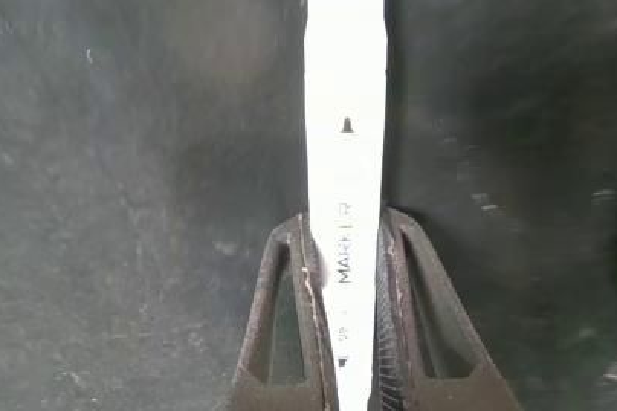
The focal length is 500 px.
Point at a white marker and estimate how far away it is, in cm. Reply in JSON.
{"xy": [345, 42], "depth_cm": 9.9}
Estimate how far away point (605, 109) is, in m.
0.109
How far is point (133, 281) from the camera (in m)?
0.134
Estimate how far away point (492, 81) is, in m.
0.107
